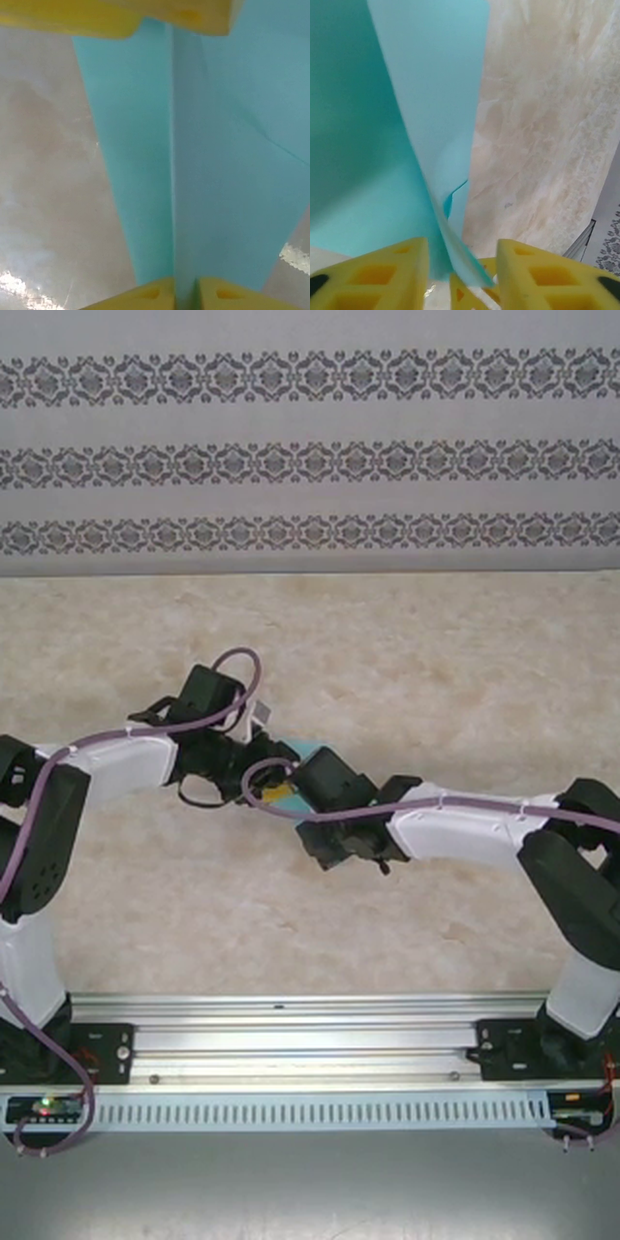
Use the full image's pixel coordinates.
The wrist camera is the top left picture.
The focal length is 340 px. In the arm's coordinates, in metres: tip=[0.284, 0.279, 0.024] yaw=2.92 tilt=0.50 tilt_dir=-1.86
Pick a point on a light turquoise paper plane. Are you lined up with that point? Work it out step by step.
Light turquoise paper plane: at (239, 152)
Where the gripper would land: (188, 275)
Gap right in the picture: about 0.018 m
Gap up in the picture: about 0.040 m
Picture right, in the arm's axes = (cos(yaw), sin(yaw)) = (cos(2.92), sin(2.92)) = (-0.976, 0.220)
Picture up, in the arm's axes = (-sin(yaw), cos(yaw)) = (-0.220, -0.976)
Move = gap right * picture right + gap up * picture up = 0.018 * (-0.976, 0.220) + 0.040 * (-0.220, -0.976) = (-0.026, -0.035) m
Goal = tip + move = (0.284, 0.279) + (-0.026, -0.035) = (0.258, 0.244) m
Distance to move = sqrt((-0.026)^2 + (-0.035)^2) = 0.044 m
Lined up (within 0.02 m)? 0.044 >= 0.02, so no
